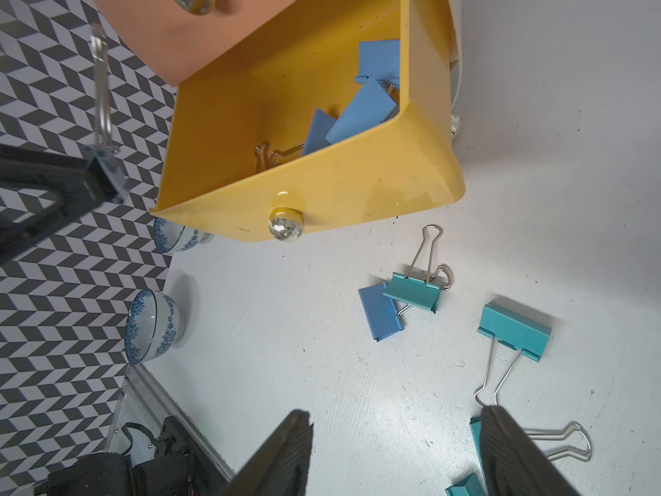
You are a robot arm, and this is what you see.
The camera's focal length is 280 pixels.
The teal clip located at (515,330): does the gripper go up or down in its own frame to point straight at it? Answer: Down
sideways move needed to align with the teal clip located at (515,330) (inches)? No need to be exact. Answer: Right: 4 in
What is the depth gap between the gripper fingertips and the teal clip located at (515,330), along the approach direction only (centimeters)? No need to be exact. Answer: 11 cm
